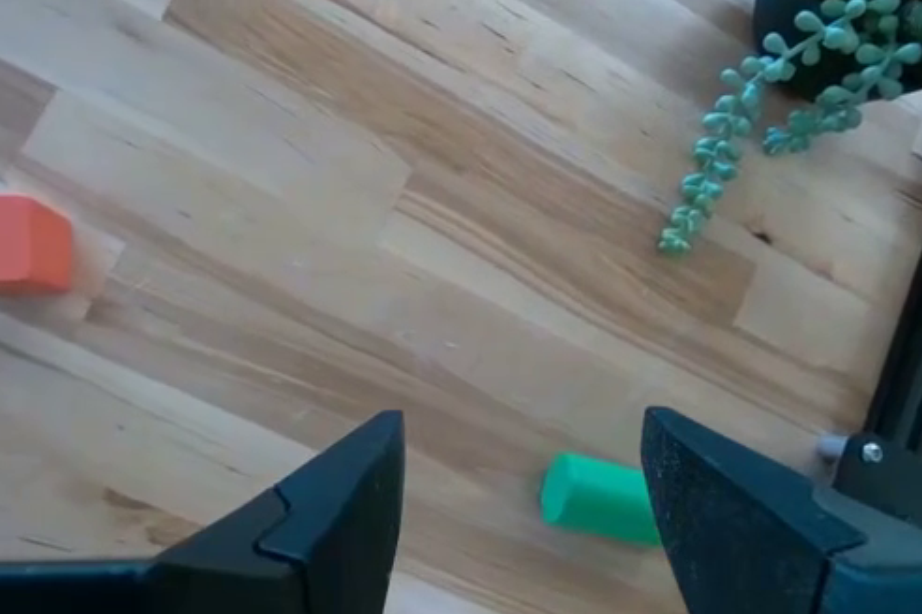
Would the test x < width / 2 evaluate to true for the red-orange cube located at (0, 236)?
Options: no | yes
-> yes
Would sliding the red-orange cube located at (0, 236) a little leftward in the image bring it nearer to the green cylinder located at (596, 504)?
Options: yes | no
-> no
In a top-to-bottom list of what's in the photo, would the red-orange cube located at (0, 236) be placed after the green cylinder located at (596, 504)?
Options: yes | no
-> no
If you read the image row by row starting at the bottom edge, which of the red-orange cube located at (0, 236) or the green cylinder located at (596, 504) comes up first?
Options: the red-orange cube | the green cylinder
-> the green cylinder
